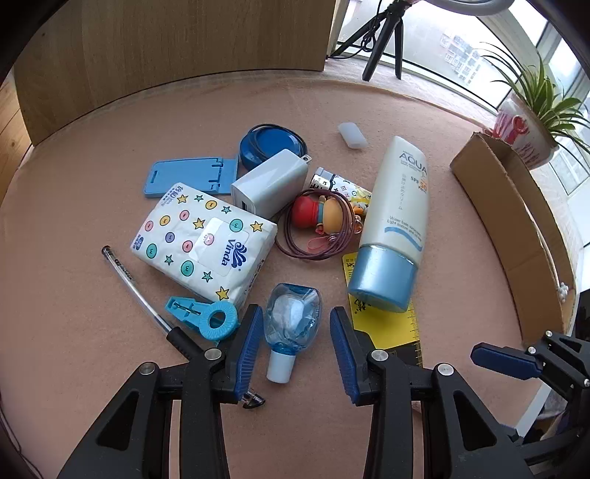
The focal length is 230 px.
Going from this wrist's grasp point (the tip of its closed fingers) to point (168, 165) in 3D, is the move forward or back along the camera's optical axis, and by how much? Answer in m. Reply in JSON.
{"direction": "forward", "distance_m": 0.025}

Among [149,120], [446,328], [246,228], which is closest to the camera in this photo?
[246,228]

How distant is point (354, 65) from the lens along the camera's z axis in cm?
33.5

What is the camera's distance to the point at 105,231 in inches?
5.11

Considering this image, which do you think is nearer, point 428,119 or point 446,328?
point 446,328

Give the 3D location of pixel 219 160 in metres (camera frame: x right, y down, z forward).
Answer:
(-0.062, -0.074, 0.165)

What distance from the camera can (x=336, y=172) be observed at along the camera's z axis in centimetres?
18.3

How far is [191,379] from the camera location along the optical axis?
61 millimetres

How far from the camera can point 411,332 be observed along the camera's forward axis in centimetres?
13.6

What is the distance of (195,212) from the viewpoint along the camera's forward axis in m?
0.12

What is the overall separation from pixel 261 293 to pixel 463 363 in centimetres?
17.2

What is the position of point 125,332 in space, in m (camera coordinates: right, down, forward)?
(-0.109, 0.051, 0.108)

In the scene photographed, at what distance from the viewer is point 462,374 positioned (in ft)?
0.42

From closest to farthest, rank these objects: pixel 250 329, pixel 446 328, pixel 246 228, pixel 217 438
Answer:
pixel 217 438 → pixel 250 329 → pixel 246 228 → pixel 446 328

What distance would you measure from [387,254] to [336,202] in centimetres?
4.9

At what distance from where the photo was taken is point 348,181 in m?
0.17

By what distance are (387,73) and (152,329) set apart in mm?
576

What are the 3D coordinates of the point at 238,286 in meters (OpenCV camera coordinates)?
(-0.029, 0.017, 0.109)

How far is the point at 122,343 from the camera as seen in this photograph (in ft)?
0.34

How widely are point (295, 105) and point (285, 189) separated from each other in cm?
15.2

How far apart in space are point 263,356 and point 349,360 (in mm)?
62

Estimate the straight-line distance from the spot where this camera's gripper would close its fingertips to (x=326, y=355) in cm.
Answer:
3.3

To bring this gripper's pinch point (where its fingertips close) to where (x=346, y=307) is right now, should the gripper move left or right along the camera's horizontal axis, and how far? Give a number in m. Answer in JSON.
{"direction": "right", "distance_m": 0.032}

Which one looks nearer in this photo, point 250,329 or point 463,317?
point 250,329

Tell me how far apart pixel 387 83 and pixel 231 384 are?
48.5 cm

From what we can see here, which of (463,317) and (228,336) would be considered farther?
(463,317)

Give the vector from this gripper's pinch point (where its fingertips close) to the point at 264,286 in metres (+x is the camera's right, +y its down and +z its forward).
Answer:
(-0.019, -0.014, 0.006)
